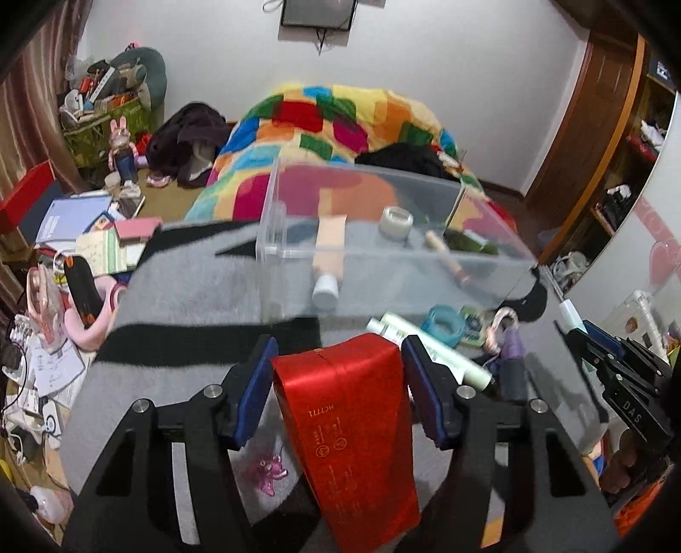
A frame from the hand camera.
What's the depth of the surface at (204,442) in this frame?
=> The distance from the camera to the surface at (204,442) is 51mm.
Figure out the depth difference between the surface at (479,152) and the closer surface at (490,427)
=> The depth of the surface at (479,152) minus the depth of the surface at (490,427) comes out to 1732mm.
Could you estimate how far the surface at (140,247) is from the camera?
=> The depth of the surface at (140,247) is 507mm.
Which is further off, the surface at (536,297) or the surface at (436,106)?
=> Between the surface at (536,297) and the surface at (436,106), the object deeper in the scene is the surface at (436,106).
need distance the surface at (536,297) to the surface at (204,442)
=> Between the surface at (536,297) and the surface at (204,442), the distance is 389mm.
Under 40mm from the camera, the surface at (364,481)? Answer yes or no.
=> no
